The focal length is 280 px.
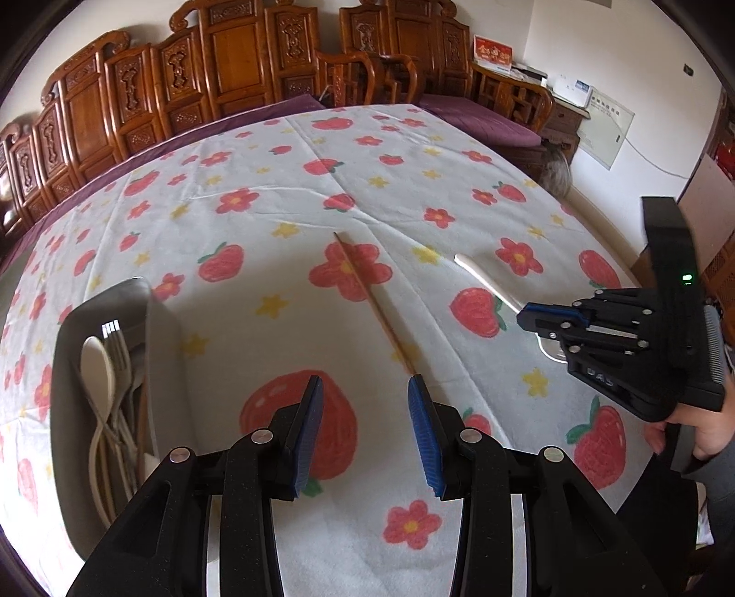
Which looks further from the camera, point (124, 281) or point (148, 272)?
point (148, 272)

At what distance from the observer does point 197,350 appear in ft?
0.639

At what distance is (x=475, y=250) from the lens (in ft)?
0.883

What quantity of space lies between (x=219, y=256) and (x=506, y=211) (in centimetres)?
34.0

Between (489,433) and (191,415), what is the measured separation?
212 millimetres

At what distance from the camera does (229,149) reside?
396 mm

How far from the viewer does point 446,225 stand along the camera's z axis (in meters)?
0.287

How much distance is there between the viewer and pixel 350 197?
30.6 cm

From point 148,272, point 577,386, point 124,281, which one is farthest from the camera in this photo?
point 148,272

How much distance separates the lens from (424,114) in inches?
20.57

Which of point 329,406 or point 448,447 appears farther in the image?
point 329,406

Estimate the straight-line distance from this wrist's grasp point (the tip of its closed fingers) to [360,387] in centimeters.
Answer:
6.0

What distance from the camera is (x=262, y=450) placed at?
7.1cm

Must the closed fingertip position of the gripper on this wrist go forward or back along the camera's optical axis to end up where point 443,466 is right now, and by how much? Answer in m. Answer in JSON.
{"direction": "back", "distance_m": 0.059}

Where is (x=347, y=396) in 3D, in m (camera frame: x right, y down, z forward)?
(-0.013, 0.057, 0.184)

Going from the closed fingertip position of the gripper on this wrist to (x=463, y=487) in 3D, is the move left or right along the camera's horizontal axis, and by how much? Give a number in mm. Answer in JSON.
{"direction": "right", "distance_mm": 27}

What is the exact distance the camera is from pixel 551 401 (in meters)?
0.183

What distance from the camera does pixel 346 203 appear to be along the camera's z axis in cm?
29.9

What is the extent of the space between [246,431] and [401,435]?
10.3 cm

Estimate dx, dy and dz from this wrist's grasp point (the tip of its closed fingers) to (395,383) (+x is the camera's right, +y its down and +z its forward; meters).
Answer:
(0.020, 0.014, 0.060)

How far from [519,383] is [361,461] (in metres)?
0.132

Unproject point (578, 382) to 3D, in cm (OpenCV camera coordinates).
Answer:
(18.6, 6.1, 19.1)

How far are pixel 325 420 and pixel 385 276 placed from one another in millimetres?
131

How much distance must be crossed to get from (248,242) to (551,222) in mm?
382

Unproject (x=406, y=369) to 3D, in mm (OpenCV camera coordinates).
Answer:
(28, 41, 196)

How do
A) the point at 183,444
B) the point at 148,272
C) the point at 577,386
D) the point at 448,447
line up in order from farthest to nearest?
the point at 148,272 → the point at 577,386 → the point at 183,444 → the point at 448,447

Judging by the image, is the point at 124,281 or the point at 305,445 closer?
the point at 305,445
